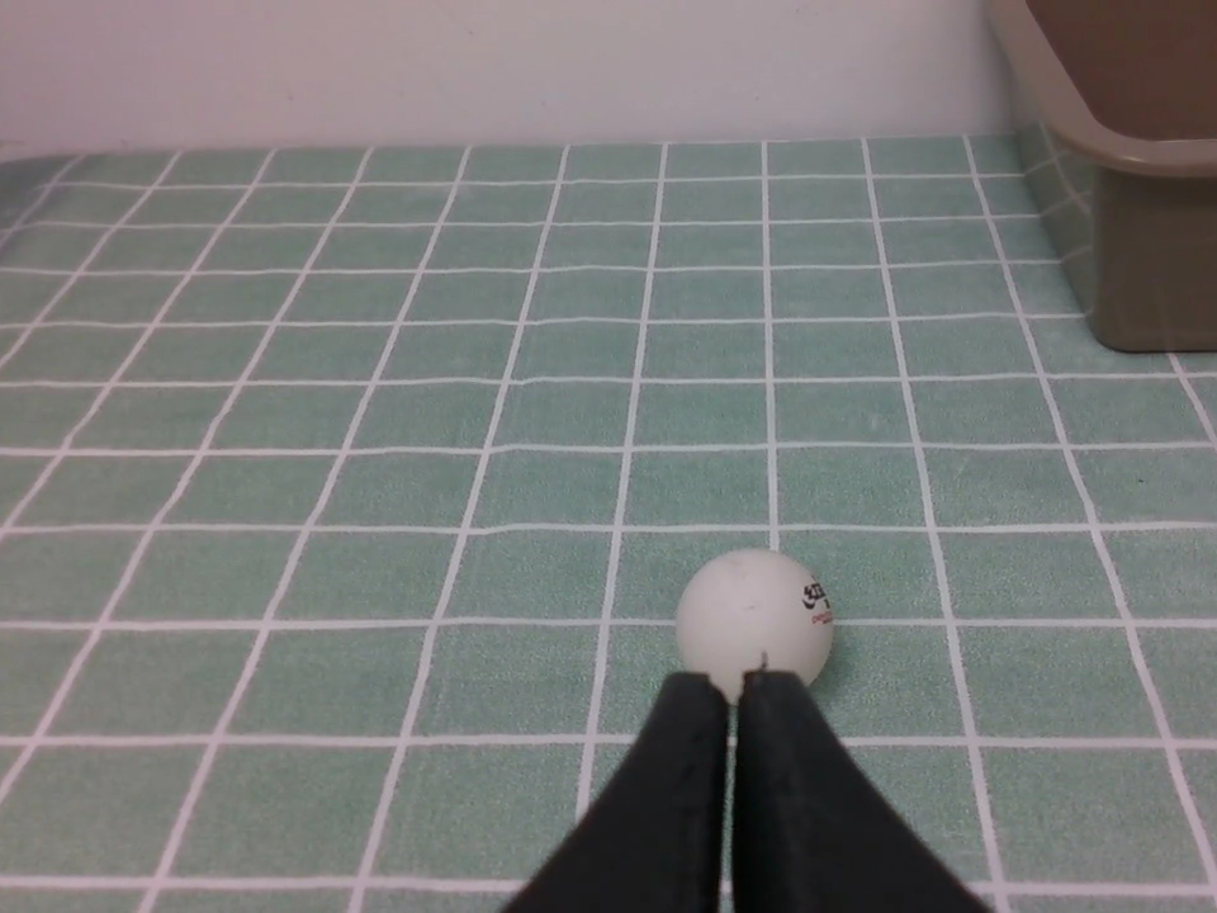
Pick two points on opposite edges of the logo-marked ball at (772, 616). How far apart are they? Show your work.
True size: about 3.9 cm
Edge pixels: (676, 642), (829, 601)
Size in pixels = sqrt((829 - 676)^2 + (642 - 601)^2) = 158 px
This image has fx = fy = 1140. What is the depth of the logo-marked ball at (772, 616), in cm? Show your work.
Depth = focal length * true size / size in pixels = 1140 * 3.9 / 158 = 28.1 cm
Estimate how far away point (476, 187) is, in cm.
50.8
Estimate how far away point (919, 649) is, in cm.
29.5
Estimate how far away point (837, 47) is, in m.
0.513
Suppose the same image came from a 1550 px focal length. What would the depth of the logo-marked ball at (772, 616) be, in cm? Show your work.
Depth = focal length * true size / size in pixels = 1550 * 3.9 / 158 = 38.3 cm
